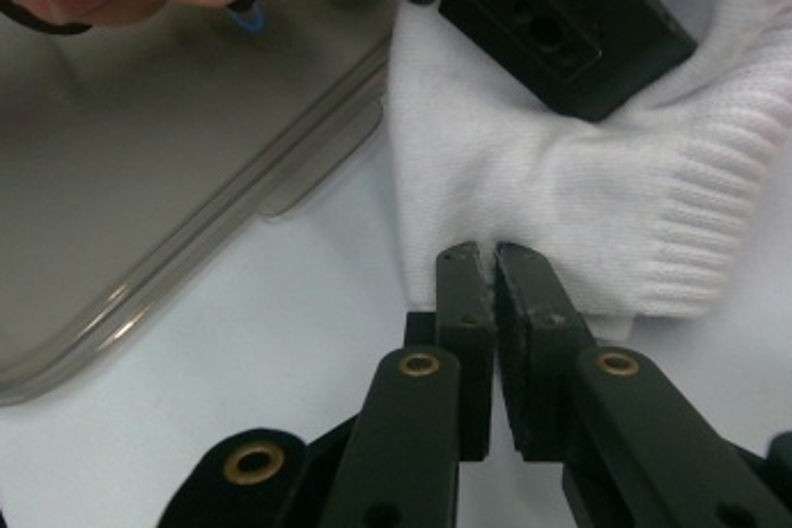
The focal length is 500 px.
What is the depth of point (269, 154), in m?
0.136
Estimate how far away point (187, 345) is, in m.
0.127
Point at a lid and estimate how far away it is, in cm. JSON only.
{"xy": [154, 127], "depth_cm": 14.9}
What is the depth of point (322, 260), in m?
0.126
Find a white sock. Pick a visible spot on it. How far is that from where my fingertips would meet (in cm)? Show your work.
Where the fingertips would meet: pixel (485, 288), depth ≈ 11.2 cm
White sock: pixel (620, 193), depth ≈ 8.7 cm
Ahead = object depth - fingertip depth = 8.7 - 11.2 = -2.5 cm
Right of the fingertips ≈ 2.2 cm
Down from the fingertips ≈ -1.8 cm
Straight-line distance = √(ahead² + right² + down²) = √((-2.5)² + 2.2² + (-1.8)²) = 3.8 cm
